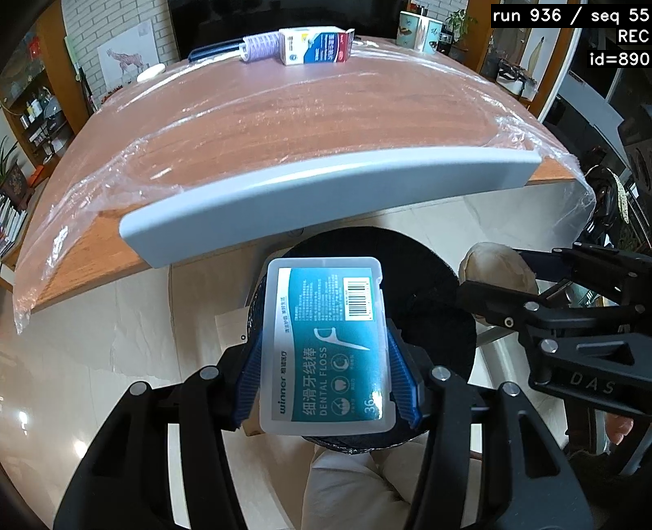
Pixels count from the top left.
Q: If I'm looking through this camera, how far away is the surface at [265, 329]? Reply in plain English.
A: The depth is 10.1 centimeters.
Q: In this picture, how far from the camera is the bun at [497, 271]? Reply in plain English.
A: Around 11.3 centimeters.
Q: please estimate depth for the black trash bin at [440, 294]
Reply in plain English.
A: 26.3 centimeters or so.
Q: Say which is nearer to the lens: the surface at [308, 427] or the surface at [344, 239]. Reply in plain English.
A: Should be the surface at [308, 427].
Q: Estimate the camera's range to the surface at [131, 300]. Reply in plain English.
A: Close to 82.8 centimeters.
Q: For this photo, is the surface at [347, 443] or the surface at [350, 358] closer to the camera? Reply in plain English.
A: The surface at [350, 358], I think.
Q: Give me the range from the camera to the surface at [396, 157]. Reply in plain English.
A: I'd say 11.3 centimeters.
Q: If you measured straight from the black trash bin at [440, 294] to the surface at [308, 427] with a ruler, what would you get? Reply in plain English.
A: Around 23.1 centimeters, point to point.
